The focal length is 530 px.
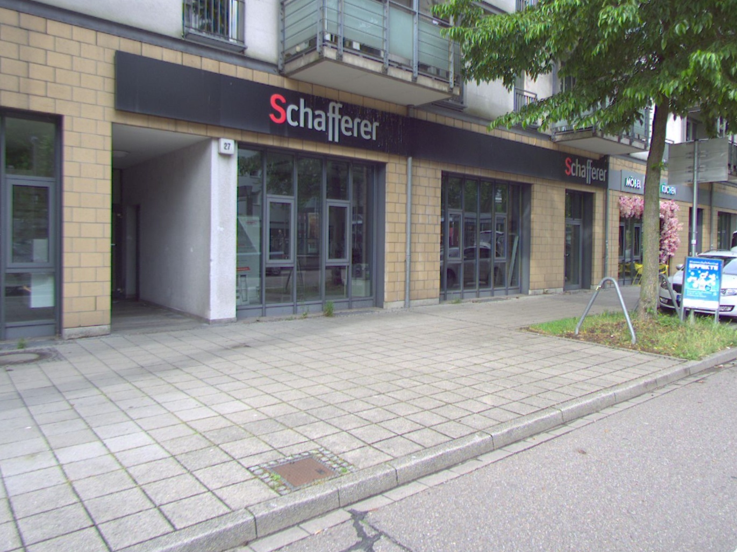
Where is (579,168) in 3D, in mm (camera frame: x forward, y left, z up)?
(15474, -6224, 3059)

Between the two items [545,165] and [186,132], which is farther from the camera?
[545,165]

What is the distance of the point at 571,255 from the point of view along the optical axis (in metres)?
18.1

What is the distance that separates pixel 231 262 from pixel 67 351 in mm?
4248

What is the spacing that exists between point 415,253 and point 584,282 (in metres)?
7.93

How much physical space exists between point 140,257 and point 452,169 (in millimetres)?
7215

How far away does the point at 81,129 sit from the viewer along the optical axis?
7.41 m

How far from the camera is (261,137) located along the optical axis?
360 inches

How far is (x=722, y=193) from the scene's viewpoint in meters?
23.4

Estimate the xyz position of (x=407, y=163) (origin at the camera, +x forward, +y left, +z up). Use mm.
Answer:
(11256, -839, 2308)

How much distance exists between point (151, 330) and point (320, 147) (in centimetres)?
426

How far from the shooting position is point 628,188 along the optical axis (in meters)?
17.6

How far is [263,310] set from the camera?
978 cm

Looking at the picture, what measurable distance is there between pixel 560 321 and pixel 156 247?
7998mm

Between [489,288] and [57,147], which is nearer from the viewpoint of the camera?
[57,147]

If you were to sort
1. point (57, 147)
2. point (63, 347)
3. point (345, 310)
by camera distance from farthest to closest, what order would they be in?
point (345, 310)
point (57, 147)
point (63, 347)

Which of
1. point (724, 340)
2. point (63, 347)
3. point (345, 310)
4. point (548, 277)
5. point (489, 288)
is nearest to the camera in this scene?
point (63, 347)

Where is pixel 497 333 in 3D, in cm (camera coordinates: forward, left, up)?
(842, -204, -88)

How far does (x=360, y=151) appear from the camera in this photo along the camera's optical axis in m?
10.5

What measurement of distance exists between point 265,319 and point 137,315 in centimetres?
234

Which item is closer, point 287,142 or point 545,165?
point 287,142

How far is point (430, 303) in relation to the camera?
11.9 meters

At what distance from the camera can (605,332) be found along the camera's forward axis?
8.59m
